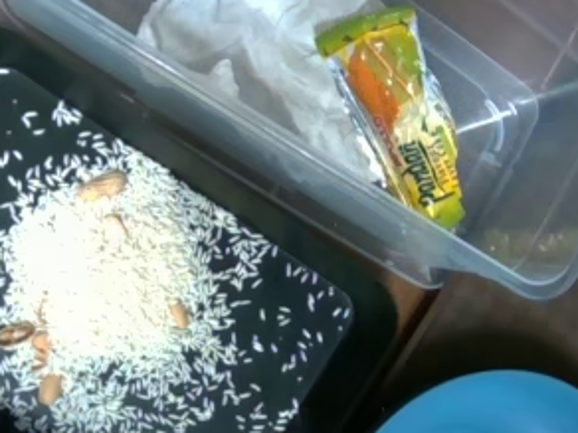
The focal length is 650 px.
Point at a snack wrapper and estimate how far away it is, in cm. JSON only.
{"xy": [371, 48], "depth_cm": 32.9}
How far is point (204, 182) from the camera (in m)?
0.362
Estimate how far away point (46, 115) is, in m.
0.345
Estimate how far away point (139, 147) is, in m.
0.354
